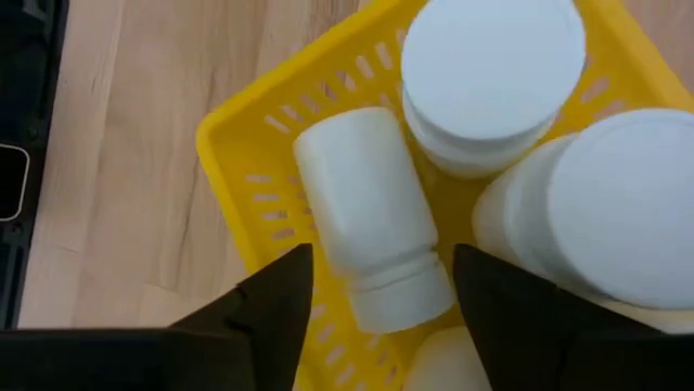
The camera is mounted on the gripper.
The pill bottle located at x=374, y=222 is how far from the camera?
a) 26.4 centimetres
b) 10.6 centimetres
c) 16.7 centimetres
b) 10.6 centimetres
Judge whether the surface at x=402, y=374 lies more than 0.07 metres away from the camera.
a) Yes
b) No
a) Yes
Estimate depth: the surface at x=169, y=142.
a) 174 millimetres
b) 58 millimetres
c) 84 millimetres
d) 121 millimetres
a) 174 millimetres
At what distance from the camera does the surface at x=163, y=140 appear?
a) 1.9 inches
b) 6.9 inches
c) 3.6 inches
b) 6.9 inches
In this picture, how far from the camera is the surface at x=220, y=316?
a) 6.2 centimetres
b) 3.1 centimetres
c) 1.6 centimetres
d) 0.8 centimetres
a) 6.2 centimetres
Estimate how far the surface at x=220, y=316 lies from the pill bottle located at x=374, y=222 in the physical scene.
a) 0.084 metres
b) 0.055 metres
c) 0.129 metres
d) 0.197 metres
b) 0.055 metres
